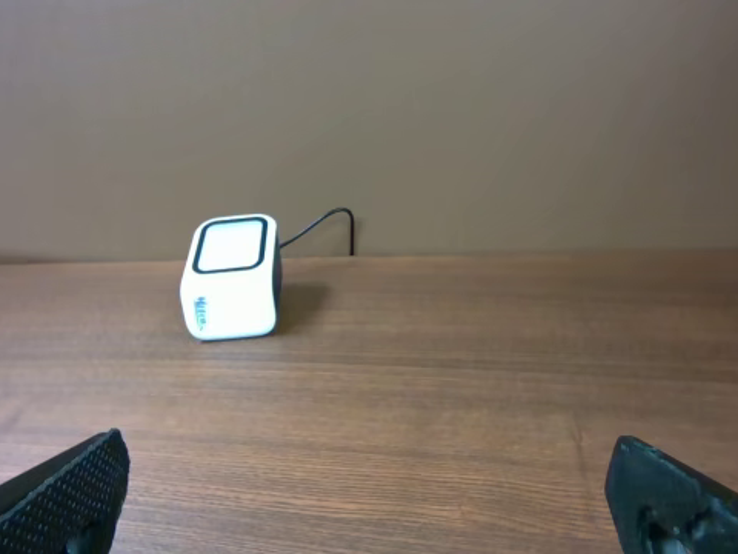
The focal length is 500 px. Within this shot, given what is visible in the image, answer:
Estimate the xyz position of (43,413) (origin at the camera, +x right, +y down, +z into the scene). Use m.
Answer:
(-0.271, 0.113, 0.411)

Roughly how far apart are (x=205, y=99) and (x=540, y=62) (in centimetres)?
37.5

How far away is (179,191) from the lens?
2.111 ft

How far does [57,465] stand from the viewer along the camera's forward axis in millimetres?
76

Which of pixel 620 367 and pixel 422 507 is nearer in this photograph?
pixel 422 507

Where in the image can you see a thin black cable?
[352,231]

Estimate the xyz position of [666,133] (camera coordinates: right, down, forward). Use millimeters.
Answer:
(314, -152, 522)

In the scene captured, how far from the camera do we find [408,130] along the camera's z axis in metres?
0.56

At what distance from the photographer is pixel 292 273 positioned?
0.61 metres

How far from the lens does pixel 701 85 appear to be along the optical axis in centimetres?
49.7

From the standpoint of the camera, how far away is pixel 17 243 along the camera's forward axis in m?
0.73

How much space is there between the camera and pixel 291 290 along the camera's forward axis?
572 millimetres

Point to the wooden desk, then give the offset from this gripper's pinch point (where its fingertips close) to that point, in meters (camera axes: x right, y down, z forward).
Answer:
(526, 370), offset (0.128, 0.041, 0.309)

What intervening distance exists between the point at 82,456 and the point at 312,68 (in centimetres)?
53.3

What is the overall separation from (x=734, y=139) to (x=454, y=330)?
0.36 m

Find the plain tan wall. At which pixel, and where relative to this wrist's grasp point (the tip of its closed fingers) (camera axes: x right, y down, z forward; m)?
[497, 106], offset (0.139, -0.218, 0.441)

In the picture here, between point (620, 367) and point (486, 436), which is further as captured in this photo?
point (620, 367)

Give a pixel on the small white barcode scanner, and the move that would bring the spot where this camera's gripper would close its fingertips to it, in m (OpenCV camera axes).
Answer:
(234,277), offset (-0.126, -0.034, 0.376)

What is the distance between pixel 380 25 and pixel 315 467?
432 mm

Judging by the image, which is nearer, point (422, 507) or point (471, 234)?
point (422, 507)

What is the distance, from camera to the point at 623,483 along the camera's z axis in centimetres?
8.9
